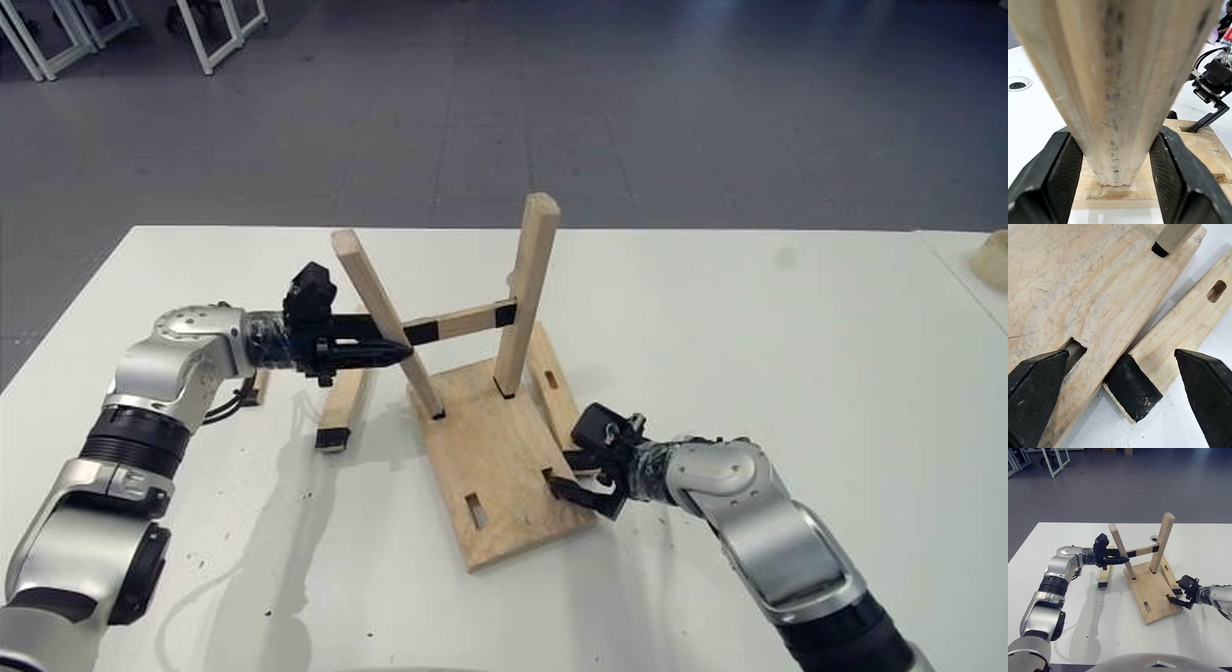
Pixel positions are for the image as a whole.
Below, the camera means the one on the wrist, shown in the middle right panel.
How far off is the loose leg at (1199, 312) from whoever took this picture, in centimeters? Close to 11.9 cm.
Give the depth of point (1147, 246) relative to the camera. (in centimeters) Looks like 13.3 cm.
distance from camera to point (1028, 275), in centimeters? The depth is 11.6 cm.
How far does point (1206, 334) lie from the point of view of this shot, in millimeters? Estimated at 115 mm.
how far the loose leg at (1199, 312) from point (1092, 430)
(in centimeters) I get 12.4 cm.
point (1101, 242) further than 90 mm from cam yes
